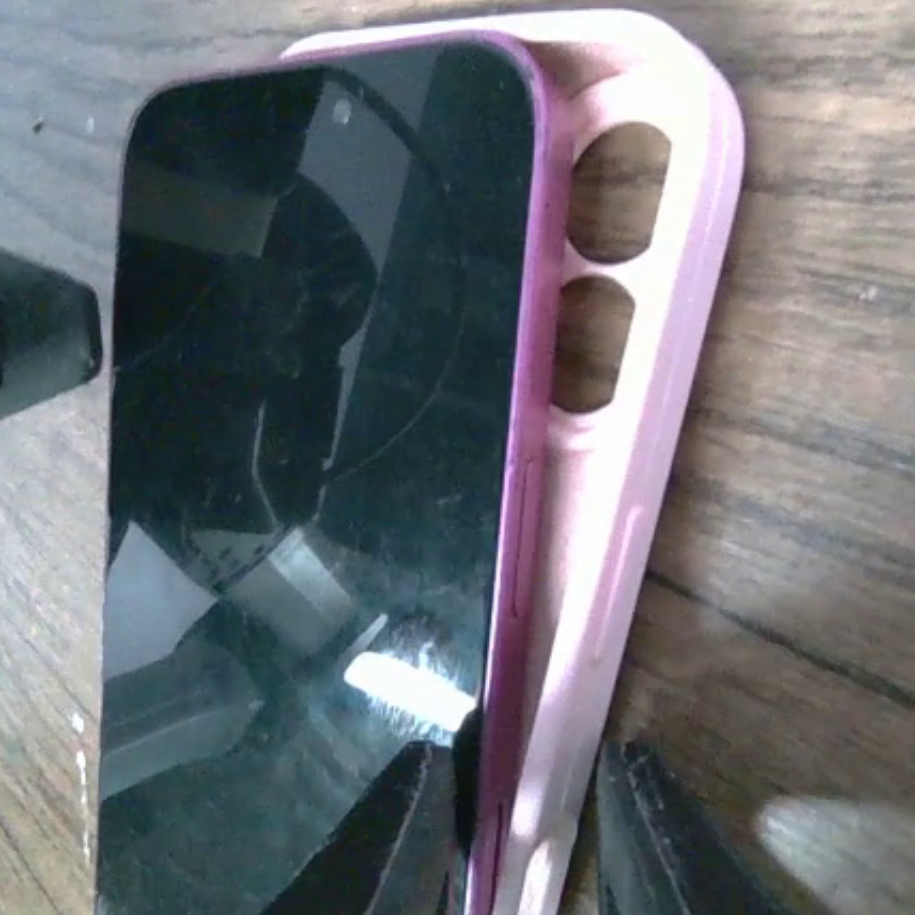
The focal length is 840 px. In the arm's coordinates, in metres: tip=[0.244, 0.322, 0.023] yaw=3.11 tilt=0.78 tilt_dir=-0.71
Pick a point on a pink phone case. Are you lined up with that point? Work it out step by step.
Pink phone case: pixel (552, 154)
Going straight down, the gripper lands at: (526, 792)
Error right in the picture: about 0.008 m
Error up in the picture: about 0.069 m
Picture right, in the arm's axes = (cos(yaw), sin(yaw)) = (cos(3.11), sin(3.11)) = (-1.000, 0.032)
Picture up, in the arm's axes = (-sin(yaw), cos(yaw)) = (-0.032, -1.000)
Move = error right * picture right + error up * picture up = 0.008 * (-1.000, 0.032) + 0.069 * (-0.032, -1.000) = (-0.010, -0.069) m
New position = tip + move = (0.244, 0.322) + (-0.010, -0.069) = (0.234, 0.253) m
Distance to move = sqrt((-0.010)^2 + (-0.069)^2) = 0.070 m
Lined up (within 0.02 m)? 0.070 >= 0.02, so no
